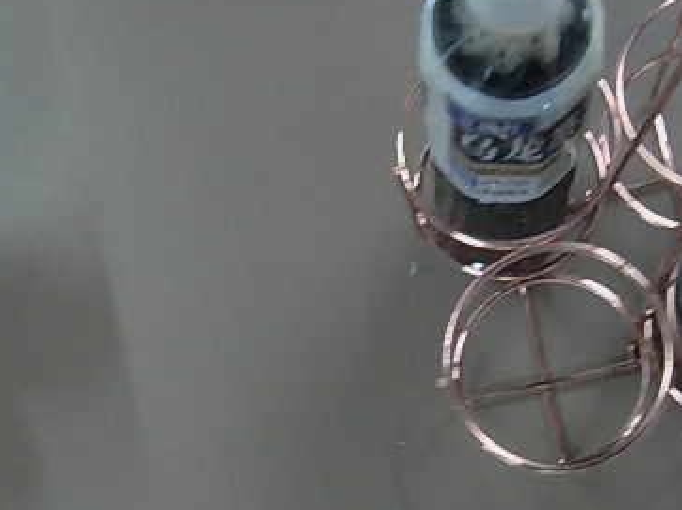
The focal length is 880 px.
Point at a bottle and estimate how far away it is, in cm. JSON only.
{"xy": [513, 25], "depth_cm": 25.8}
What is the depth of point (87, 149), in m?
0.47
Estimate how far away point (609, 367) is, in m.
0.44
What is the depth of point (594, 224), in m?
0.45
